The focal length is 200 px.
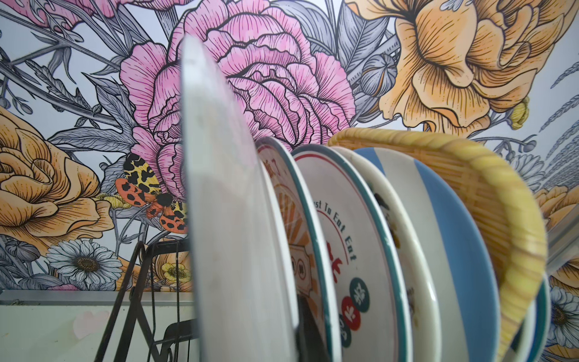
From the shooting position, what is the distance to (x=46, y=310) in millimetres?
380

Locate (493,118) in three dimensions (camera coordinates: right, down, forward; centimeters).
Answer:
(33.7, -11.1, 32.5)

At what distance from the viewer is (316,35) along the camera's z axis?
0.835ft

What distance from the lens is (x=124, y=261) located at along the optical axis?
40.9cm

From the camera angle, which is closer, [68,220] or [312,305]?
[312,305]

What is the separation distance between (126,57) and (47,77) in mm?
101

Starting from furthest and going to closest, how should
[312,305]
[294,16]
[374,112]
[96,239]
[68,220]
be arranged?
[96,239]
[68,220]
[374,112]
[294,16]
[312,305]

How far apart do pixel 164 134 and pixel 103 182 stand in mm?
132

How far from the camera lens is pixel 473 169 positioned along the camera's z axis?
4.17 inches

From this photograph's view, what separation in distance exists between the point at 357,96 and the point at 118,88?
0.322 metres

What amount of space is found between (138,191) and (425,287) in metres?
0.394

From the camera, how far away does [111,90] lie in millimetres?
264

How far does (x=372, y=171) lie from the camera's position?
0.111 m

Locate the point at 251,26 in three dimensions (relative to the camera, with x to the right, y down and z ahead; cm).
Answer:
(-4.0, -18.7, 24.5)

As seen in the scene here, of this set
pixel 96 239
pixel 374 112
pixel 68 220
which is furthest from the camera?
pixel 96 239

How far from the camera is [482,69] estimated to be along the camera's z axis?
0.947 feet

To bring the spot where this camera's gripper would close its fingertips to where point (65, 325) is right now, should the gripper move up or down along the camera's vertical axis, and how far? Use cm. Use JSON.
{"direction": "down", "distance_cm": 17.5}

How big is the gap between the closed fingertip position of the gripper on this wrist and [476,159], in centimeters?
12.0

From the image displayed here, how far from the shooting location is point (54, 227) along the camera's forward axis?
35.7 centimetres

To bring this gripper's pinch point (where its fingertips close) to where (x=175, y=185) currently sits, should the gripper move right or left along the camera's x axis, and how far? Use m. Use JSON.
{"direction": "left", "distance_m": 0.178}

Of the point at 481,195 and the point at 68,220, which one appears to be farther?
the point at 68,220

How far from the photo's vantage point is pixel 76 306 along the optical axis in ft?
1.303

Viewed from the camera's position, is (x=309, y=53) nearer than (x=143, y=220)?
Yes

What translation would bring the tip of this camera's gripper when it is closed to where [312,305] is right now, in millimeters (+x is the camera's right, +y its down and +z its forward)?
(13, -4, -7)

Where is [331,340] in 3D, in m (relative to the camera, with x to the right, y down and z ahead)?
(0.017, 0.049, 0.071)

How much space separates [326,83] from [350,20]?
0.069 meters

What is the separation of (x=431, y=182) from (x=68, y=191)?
482 millimetres
